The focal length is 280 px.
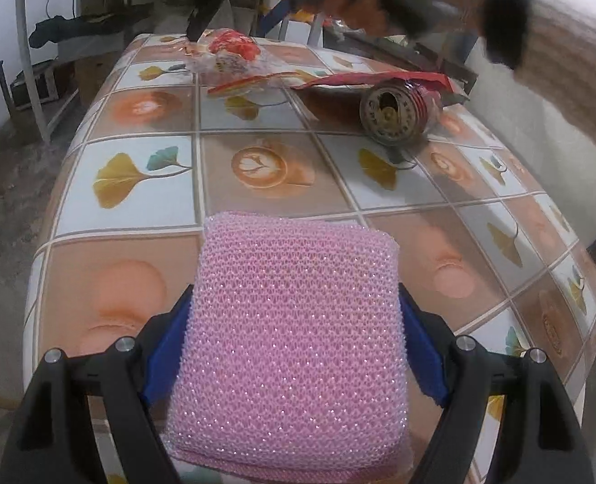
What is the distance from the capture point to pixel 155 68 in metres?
0.26

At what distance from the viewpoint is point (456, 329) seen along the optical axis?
0.14 m

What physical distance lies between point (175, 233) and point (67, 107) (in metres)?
1.41

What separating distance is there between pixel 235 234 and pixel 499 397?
0.18 metres

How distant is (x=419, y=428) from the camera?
4.15 inches

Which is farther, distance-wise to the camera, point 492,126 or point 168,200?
point 492,126

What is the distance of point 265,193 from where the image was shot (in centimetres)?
17.5

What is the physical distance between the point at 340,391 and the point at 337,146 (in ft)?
0.66

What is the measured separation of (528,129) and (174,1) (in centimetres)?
221.8

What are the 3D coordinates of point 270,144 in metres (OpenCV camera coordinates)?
(-0.021, -0.076, 0.208)

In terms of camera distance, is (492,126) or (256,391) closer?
(256,391)

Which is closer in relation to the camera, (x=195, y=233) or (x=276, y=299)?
(x=276, y=299)

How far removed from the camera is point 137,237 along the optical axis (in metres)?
0.13

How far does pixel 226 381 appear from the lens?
73mm

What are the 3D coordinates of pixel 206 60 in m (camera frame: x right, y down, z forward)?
(-0.100, -0.194, 0.242)

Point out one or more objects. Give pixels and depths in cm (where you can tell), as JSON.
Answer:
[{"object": "tiled-pattern table", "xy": [151, 218], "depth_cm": 14.1}, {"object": "pink mesh sponge", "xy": [291, 336]}, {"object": "sleeve", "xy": [591, 77]}, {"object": "flat red snack bag", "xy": [369, 79], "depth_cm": 21.5}, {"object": "red label", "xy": [236, 48], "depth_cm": 24.6}]

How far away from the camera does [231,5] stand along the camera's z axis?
104.5cm

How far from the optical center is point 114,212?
136 millimetres
